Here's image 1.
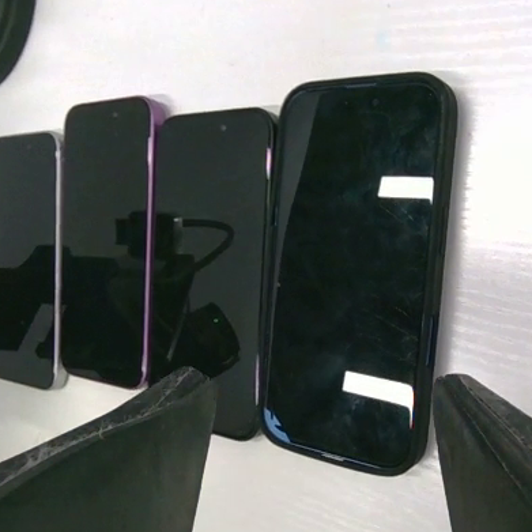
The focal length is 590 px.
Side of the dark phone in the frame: right.
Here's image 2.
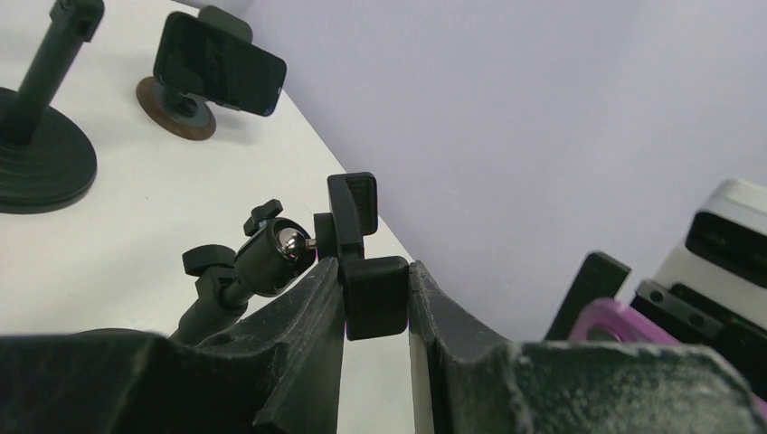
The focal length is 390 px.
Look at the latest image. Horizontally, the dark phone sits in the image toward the left.
